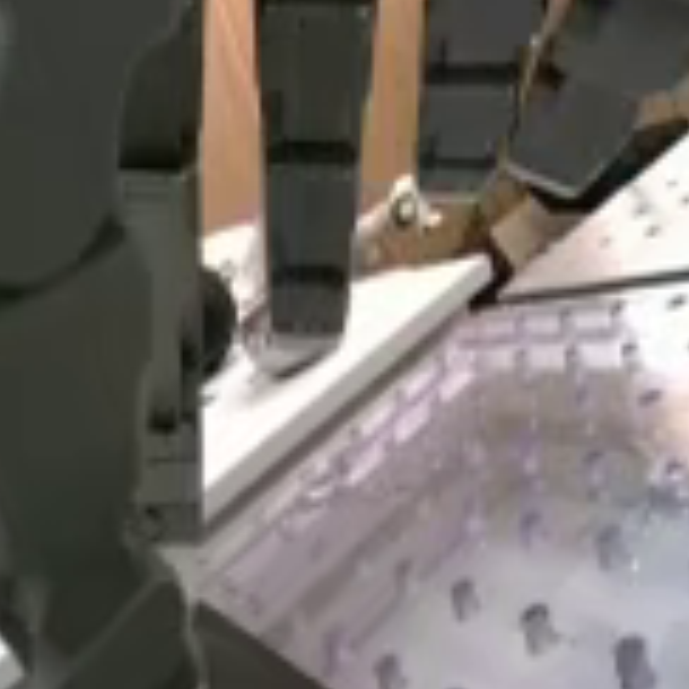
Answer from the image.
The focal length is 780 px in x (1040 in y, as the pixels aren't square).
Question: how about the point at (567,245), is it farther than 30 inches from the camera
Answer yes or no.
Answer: no

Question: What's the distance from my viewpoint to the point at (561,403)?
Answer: 9.8 inches

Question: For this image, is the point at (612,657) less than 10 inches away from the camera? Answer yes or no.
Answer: yes

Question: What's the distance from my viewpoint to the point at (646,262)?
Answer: 12.4 inches

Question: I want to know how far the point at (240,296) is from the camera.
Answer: 40.7 inches

